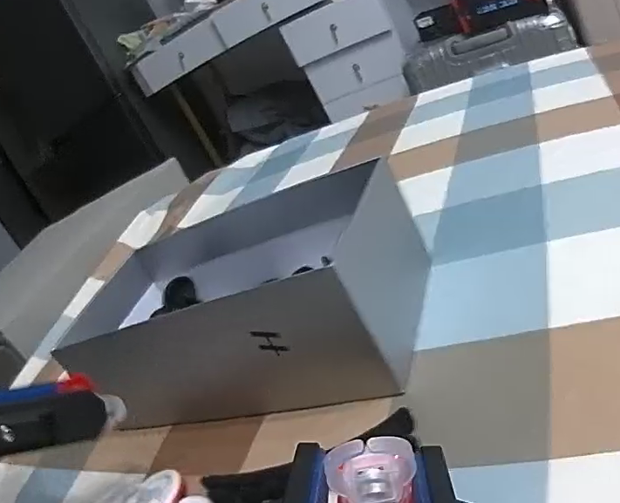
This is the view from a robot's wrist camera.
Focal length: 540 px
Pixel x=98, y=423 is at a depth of 175 millimeters.
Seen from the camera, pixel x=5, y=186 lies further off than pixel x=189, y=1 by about 770 millimeters.
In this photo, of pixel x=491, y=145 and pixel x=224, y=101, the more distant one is pixel x=224, y=101.
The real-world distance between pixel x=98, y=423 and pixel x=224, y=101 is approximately 2184 millimeters.
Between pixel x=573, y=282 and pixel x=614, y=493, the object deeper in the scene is pixel x=573, y=282.
